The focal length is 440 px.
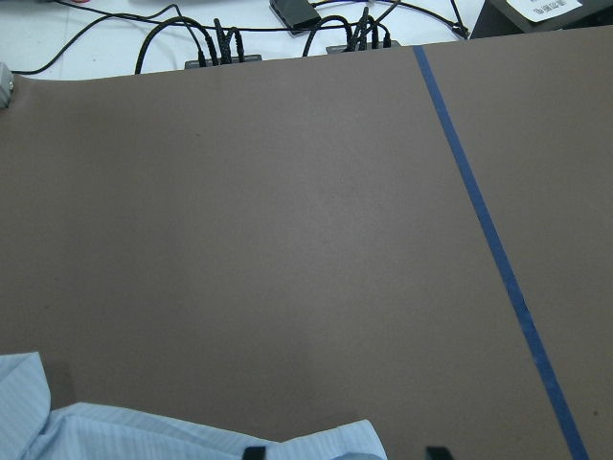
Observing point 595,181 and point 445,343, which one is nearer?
point 445,343

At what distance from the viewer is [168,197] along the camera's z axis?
1.138 feet

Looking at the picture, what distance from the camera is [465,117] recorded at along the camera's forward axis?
1.290 ft

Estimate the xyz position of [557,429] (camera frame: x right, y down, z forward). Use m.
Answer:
(0.156, 0.125, 0.274)

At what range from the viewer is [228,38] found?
1.520 feet

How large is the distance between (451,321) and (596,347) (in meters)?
0.098

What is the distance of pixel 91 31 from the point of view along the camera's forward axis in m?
0.587

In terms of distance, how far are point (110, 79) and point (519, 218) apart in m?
0.373

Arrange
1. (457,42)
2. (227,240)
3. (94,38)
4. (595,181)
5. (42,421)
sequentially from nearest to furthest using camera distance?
(42,421) → (227,240) → (595,181) → (457,42) → (94,38)

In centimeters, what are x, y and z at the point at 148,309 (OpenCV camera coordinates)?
(-10.9, 5.5, 30.4)

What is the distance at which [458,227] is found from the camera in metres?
0.341

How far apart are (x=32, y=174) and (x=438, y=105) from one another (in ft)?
1.140

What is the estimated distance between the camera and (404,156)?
1.220ft

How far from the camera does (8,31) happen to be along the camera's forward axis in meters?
0.584

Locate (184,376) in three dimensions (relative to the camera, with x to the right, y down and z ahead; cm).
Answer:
(-7.9, 9.5, 28.4)

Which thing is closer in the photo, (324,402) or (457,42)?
(324,402)

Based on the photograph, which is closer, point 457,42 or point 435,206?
point 435,206

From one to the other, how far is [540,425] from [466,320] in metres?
0.075

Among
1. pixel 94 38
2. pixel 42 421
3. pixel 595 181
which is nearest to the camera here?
pixel 42 421

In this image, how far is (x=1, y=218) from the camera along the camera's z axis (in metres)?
0.333

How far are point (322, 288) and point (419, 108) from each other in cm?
19.3

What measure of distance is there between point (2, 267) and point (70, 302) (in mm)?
60

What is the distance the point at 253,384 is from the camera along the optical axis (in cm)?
28.2
